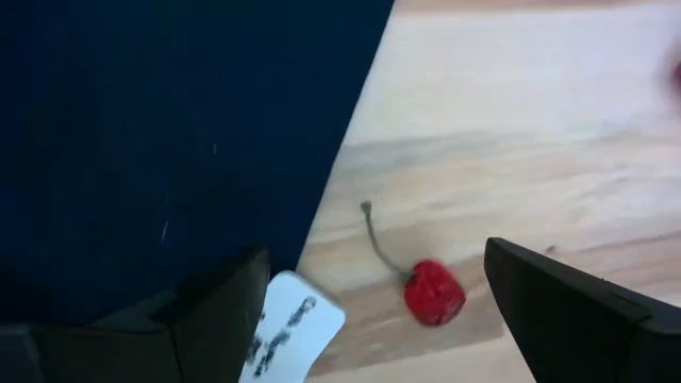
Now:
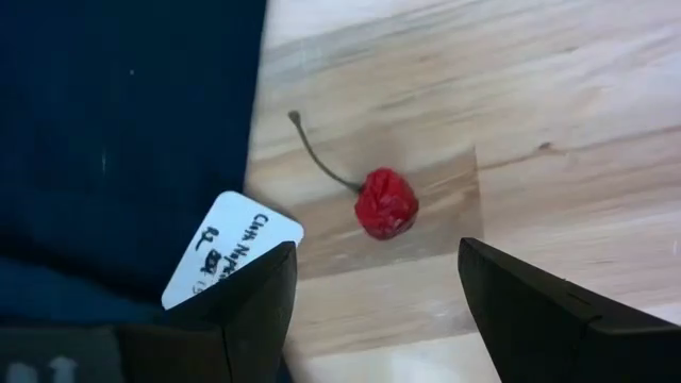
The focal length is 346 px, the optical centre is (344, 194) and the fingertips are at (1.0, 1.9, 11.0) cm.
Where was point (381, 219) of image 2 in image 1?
[433, 305]
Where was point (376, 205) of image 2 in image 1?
[428, 291]
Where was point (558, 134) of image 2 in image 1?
[561, 239]
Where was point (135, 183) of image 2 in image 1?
[188, 257]
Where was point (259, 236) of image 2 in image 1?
[302, 322]
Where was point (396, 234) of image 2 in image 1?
[446, 321]
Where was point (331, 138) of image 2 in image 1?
[388, 229]
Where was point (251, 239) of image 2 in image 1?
[294, 326]
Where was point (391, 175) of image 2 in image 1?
[437, 265]
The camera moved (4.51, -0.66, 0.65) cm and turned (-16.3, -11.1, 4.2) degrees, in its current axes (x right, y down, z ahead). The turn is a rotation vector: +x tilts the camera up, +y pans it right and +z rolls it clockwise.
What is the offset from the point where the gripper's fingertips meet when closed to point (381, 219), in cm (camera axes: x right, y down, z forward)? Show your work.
Match in image 1: (433, 305)
Lens distortion: small
With the camera's turn undone = (433, 305) rotated by (16.3, 11.1, -4.2) degrees = (508, 198)
Shift in x = 508 - 381 = 127 px
Pixels from centre = 508 - 344 = 164 px
Depth = (focal length * move right - pixels from centre * move ahead) / shift = (346 * 4.51 - 164 * 0.65) / 127 = (1560.46 - 106.6) / 127 = 1453.86 / 127 = 11.4 cm
Right of the camera = (x - centre x) * depth / focal length = (381 - 344) * 11.4 / 346 = 1.2 cm
Down from the camera = (y - centre y) * depth / focal length = (219 - 194) * 11.4 / 346 = 0.8 cm
Offset = (right, down, depth) - fingertips = (1.2, 0.8, 11.4) - (1.0, 1.9, 11.0) = (0.2, -1.1, 0.4) cm
Is that point where the fingertips would close? maybe
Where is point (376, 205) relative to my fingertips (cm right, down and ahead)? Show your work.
Match in image 1: (428, 291)
Lens distortion: small
With the camera's turn undone = (428, 291) rotated by (16.3, 11.1, -4.2) degrees = (503, 184)
Shift in x = 503 - 376 = 127 px
Pixels from centre = 503 - 344 = 159 px
Depth = (focal length * move right - pixels from centre * move ahead) / shift = (346 * 4.51 - 159 * 0.65) / 127 = (1560.46 - 103.35) / 127 = 1457.11 / 127 = 11.5 cm
Right of the camera = (x - centre x) * depth / focal length = (376 - 344) * 11.5 / 346 = 1.1 cm
Down from the camera = (y - centre y) * depth / focal length = (205 - 194) * 11.5 / 346 = 0.4 cm
Offset = (right, down, depth) - fingertips = (1.1, 0.4, 11.5) - (1.0, 1.9, 11.0) = (0.1, -1.5, 0.5) cm
Is that point where the fingertips would close? maybe
